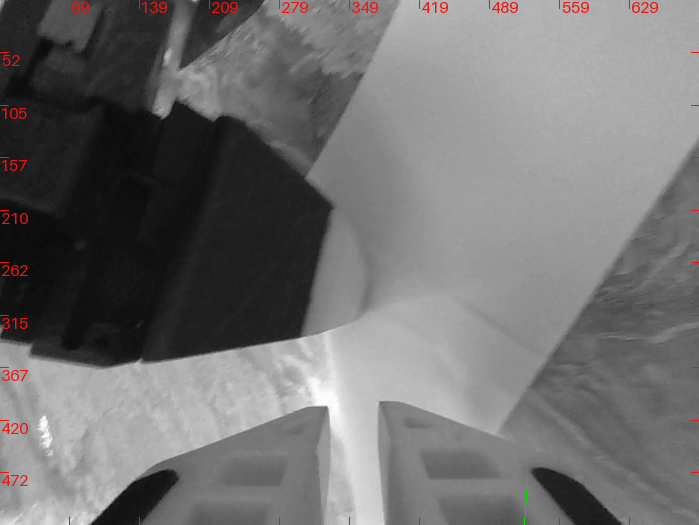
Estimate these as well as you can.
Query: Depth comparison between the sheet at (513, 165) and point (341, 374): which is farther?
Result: point (341, 374)
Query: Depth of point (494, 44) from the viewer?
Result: 13.1 centimetres
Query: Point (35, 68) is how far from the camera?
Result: 6.5 centimetres
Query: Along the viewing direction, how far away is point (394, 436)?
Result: 7.4 centimetres
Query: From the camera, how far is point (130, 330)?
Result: 9.2 centimetres
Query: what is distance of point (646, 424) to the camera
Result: 10.8 centimetres
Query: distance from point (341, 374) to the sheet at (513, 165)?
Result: 8.8 centimetres
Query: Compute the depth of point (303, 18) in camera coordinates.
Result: 16.4 centimetres
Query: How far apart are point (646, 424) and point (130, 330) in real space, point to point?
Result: 12.8 centimetres
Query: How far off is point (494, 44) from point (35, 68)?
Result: 12.0 centimetres
